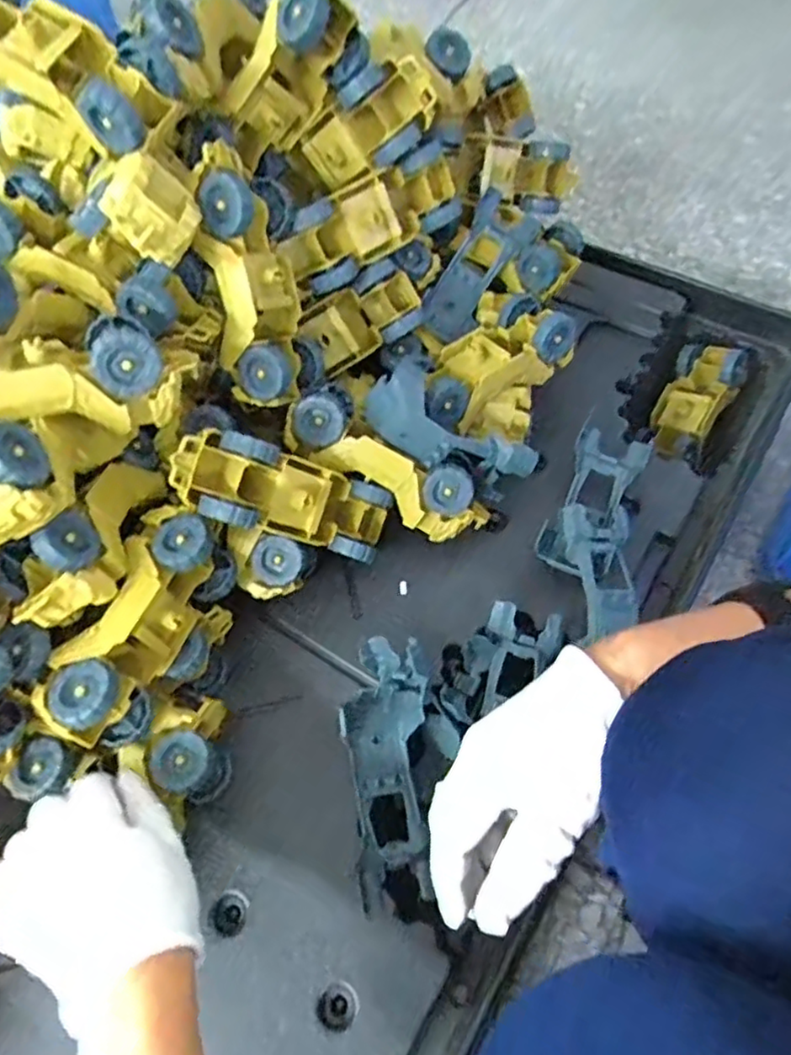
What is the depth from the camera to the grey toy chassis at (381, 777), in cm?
45.7
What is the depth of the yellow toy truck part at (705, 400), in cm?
66.4
